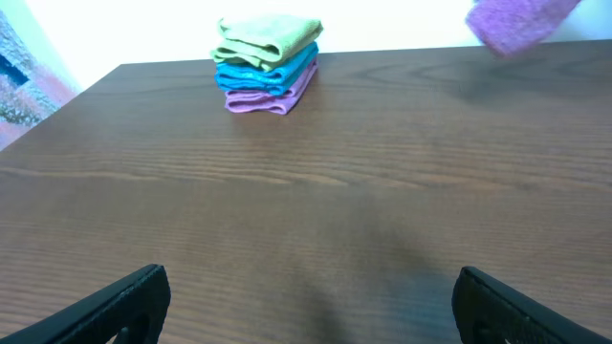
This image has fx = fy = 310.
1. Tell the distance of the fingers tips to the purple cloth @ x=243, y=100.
About 15.4 inches
